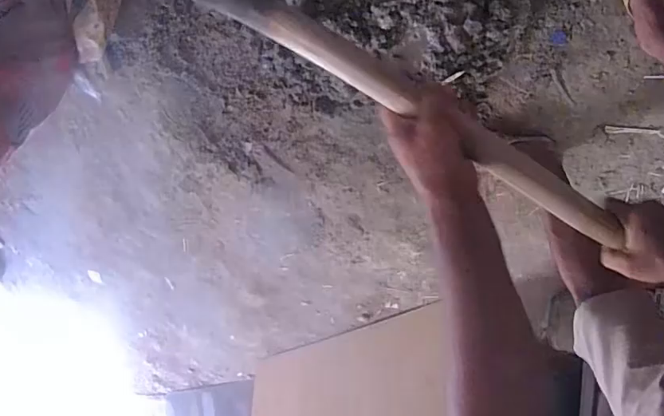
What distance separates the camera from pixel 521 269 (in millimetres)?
1262

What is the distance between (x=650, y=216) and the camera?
16.76 inches

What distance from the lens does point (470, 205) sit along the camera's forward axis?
43.0 centimetres

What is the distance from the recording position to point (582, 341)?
0.694 m

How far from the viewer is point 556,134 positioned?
0.996 m

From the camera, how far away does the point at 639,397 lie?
535 mm

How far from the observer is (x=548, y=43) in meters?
0.881

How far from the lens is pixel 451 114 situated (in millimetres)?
438

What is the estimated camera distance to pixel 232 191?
1.287 metres
